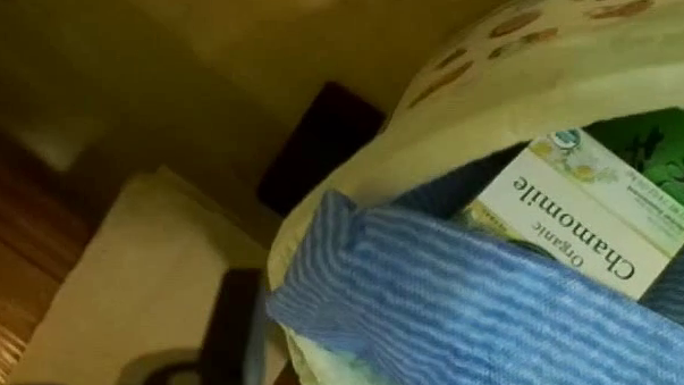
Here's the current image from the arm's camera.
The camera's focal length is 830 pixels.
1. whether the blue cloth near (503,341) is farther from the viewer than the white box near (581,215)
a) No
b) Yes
a
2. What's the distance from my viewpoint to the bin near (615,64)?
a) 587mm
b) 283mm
b
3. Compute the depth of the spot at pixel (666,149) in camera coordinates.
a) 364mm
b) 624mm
a
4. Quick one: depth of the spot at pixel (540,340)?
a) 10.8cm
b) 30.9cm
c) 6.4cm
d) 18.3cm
b
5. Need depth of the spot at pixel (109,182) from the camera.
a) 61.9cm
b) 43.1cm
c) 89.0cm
a
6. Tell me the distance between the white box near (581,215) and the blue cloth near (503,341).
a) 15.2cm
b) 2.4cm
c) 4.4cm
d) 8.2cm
d
